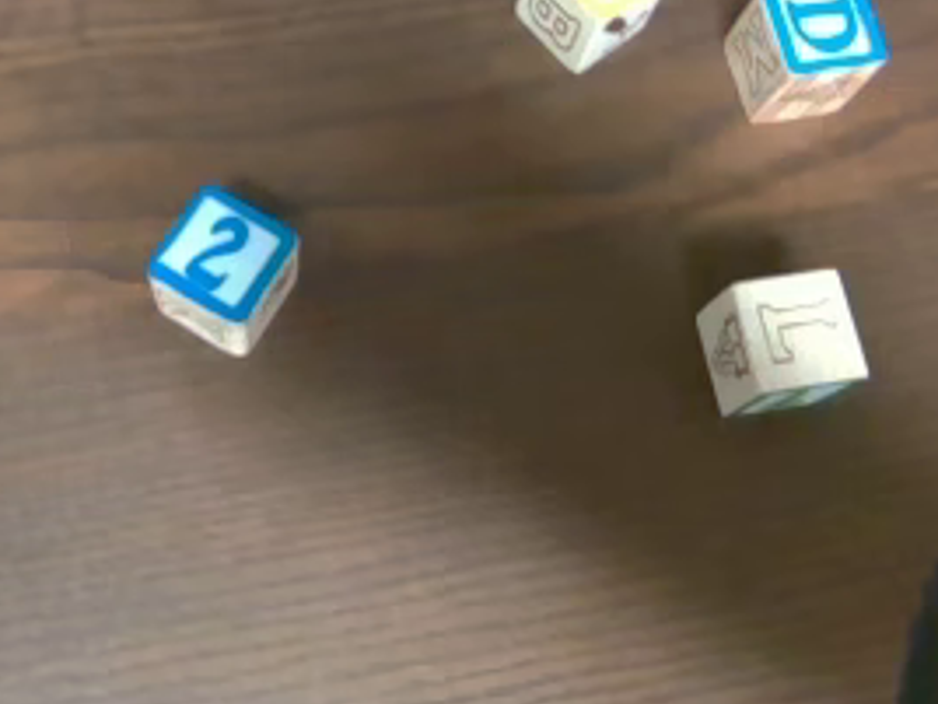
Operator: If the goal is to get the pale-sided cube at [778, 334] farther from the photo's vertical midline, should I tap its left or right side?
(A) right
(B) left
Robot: B
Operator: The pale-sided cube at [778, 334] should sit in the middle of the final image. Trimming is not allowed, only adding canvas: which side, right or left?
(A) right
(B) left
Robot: A
